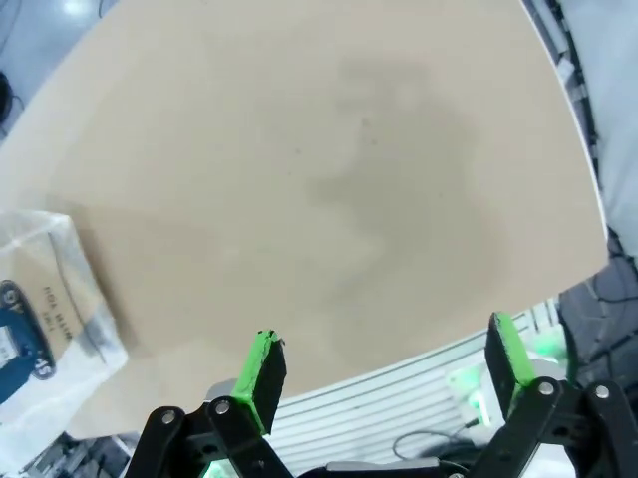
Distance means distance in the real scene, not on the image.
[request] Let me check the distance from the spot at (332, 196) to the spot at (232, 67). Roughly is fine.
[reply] 0.18 m
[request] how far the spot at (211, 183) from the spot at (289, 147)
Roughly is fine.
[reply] 0.10 m
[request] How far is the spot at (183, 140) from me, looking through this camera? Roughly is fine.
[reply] 0.39 m
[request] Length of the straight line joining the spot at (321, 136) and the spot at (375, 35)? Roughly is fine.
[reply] 0.13 m
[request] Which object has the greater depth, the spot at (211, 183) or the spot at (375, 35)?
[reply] the spot at (211, 183)
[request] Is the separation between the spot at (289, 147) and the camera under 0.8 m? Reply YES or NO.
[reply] YES
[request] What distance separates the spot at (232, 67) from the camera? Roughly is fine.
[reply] 0.36 m
